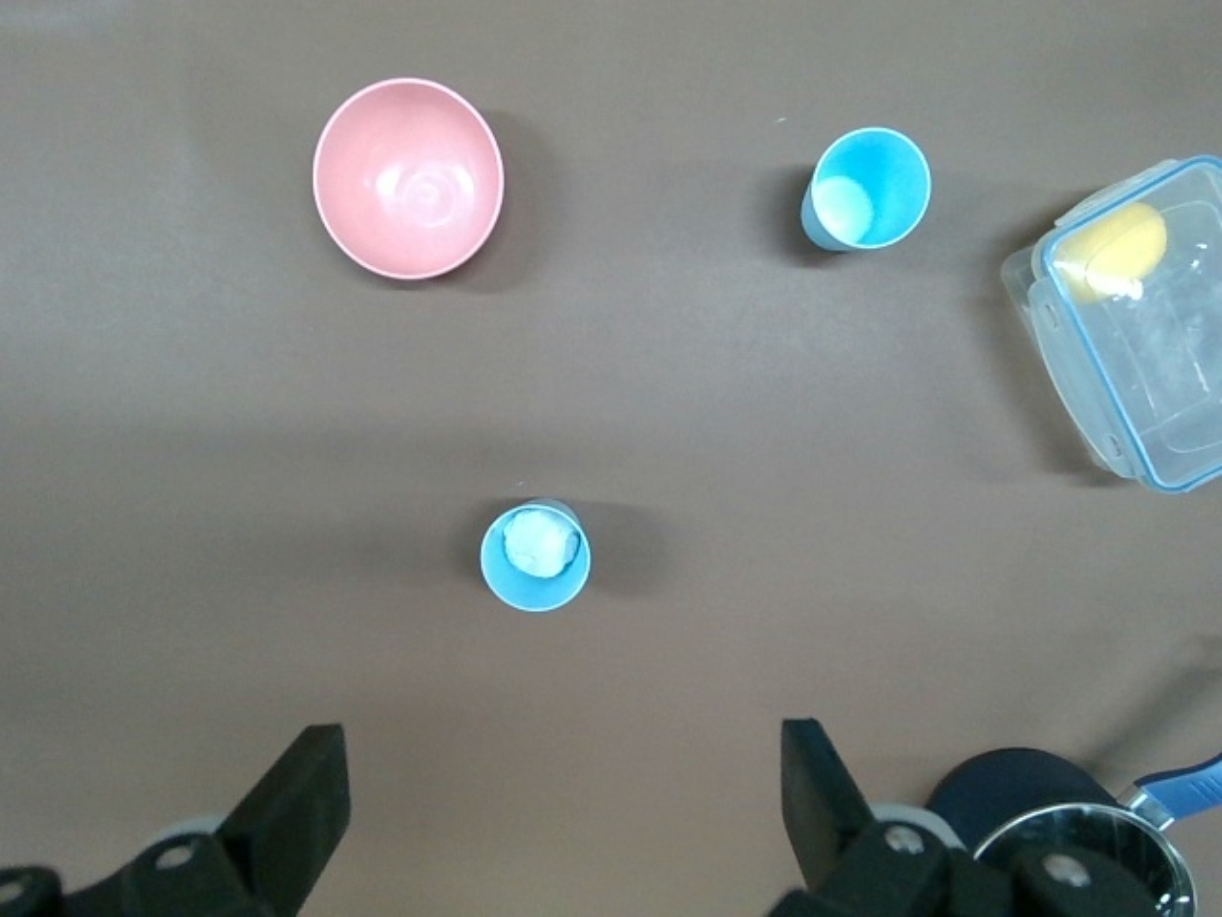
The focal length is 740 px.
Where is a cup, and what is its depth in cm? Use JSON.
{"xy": [867, 191], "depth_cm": 54.0}
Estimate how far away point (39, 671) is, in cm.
62.3
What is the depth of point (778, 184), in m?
0.549
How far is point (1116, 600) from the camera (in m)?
0.584
